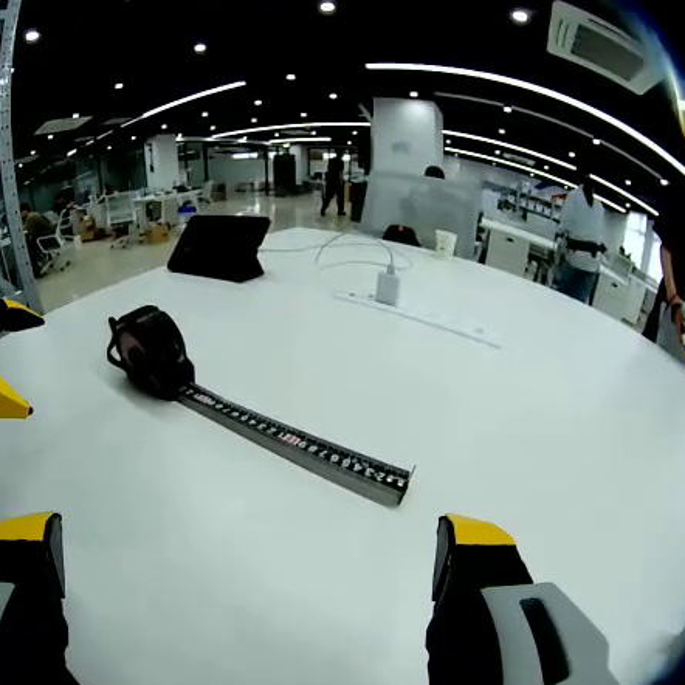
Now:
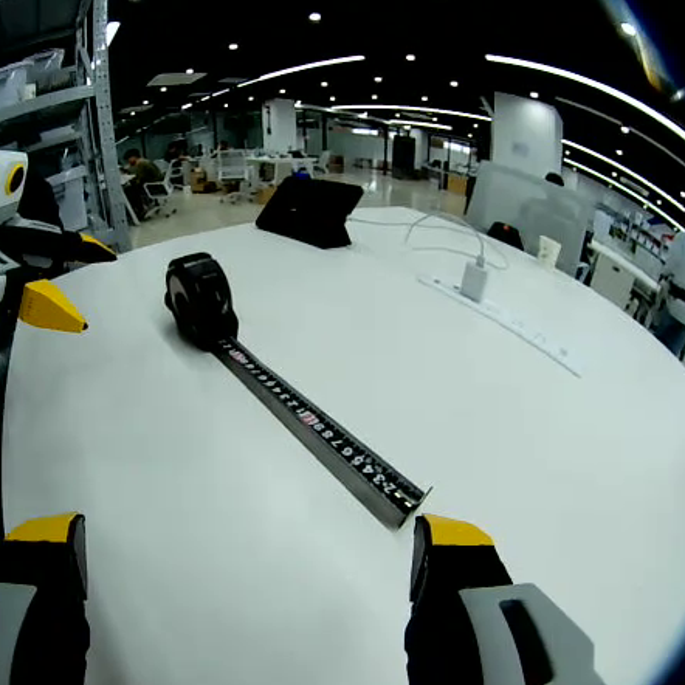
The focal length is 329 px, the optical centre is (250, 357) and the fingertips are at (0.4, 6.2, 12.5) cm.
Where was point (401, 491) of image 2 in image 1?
[391, 476]
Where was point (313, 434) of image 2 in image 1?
[299, 452]
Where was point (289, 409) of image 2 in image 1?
[269, 436]
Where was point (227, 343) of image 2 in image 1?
[188, 389]
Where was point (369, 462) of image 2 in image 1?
[356, 461]
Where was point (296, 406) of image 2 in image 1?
[276, 432]
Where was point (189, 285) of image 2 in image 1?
[145, 339]
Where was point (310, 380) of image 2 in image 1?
[275, 406]
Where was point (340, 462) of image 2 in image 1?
[330, 468]
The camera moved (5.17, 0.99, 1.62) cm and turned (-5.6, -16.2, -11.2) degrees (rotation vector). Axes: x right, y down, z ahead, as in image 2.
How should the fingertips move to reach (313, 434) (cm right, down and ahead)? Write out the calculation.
Match in image 1: (299, 452)
Lens distortion: small
Corrected for the turn = (299, 452) rotated by (5.6, 16.2, 11.2) degrees = (380, 441)
Shift in x = 380 - 313 = 67 px
Pixels from centre = 380 - 250 = 130 px
Depth = (focal length * move right - pixels from centre * move ahead) / shift = (329 * 5.17 - 130 * 1.62) / 67 = (1700.93 - 210.6) / 67 = 1490.33 / 67 = 22.2 cm
Right of the camera ~ 4.4 cm
Down from the camera ~ 5.4 cm
Offset = (right, down, depth) - fingertips = (4.4, 5.4, 22.2) - (0.4, 6.2, 12.5) = (4.0, -0.8, 9.7) cm
Between the fingers? no
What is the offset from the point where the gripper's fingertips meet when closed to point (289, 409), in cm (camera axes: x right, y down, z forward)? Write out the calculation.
Match in image 1: (269, 436)
Lens distortion: small
Corrected for the turn = (269, 436) rotated by (5.6, 16.2, 11.2) degrees = (351, 417)
Shift in x = 351 - 289 = 62 px
Pixels from centre = 351 - 250 = 101 px
Depth = (focal length * move right - pixels from centre * move ahead) / shift = (329 * 5.17 - 101 * 1.62) / 62 = (1700.93 - 163.62) / 62 = 1537.31 / 62 = 24.8 cm
Right of the camera = (x - centre x) * depth / focal length = (289 - 250) * 24.8 / 329 = 2.9 cm
Down from the camera = (y - centre y) * depth / focal length = (409 - 357) * 24.8 / 329 = 3.9 cm
Offset = (right, down, depth) - fingertips = (2.9, 3.9, 24.8) - (0.4, 6.2, 12.5) = (2.5, -2.3, 12.3) cm
Between the fingers? no
